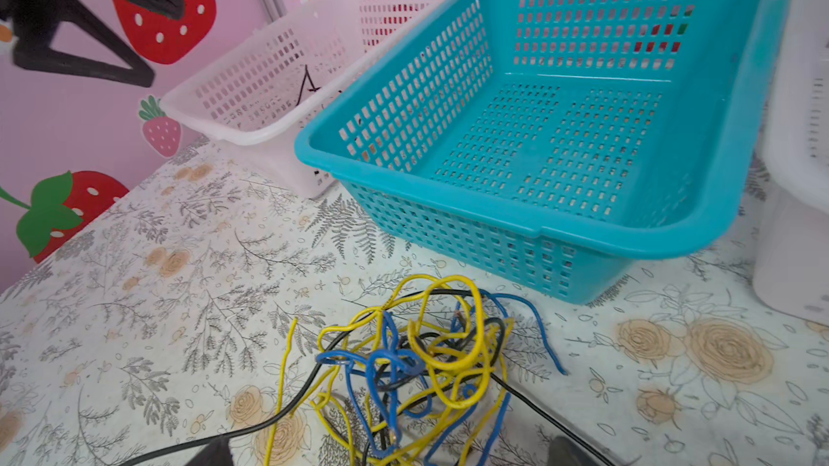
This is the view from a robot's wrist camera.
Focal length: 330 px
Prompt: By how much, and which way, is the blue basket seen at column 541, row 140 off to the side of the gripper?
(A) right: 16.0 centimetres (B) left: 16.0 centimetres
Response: (A)

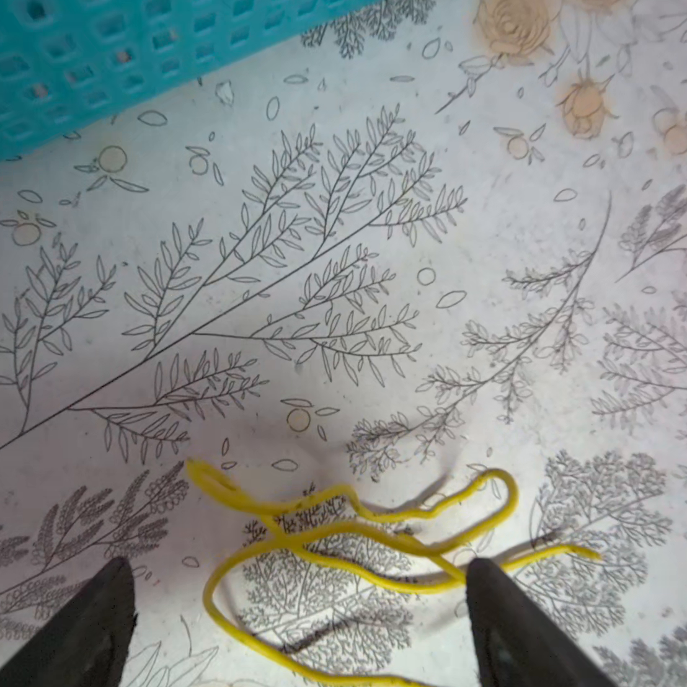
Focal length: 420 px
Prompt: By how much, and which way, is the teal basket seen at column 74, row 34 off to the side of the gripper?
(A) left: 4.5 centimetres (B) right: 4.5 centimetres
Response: (A)

